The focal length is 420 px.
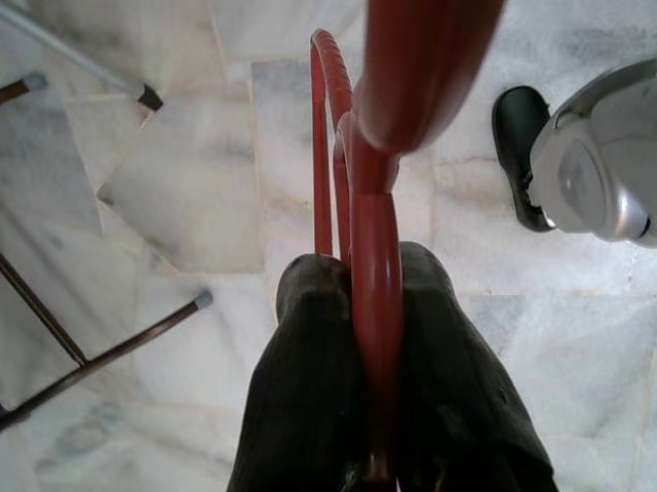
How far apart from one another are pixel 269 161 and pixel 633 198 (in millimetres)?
507

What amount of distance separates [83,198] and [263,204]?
0.375m

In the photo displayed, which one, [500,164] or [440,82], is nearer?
[440,82]

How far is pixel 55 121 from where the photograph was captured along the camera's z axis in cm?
74.0

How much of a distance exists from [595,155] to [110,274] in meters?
0.834

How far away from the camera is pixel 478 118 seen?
1.868ft

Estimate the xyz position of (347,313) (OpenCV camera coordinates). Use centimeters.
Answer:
(0.2, 1.1, 6.7)

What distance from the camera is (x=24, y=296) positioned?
0.890m

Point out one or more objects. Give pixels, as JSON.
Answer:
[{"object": "red hanger", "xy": [379, 195]}]

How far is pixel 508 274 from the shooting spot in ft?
2.064

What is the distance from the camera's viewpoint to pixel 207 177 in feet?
2.265

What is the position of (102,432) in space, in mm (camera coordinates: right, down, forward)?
(-540, 434, 960)

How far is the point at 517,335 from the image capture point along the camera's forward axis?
66.4cm

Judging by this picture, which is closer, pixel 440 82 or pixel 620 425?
pixel 440 82

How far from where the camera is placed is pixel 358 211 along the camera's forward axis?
6.6cm

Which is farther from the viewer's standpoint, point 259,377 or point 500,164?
point 500,164

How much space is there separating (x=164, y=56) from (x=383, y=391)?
709mm

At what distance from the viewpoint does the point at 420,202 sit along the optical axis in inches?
24.40
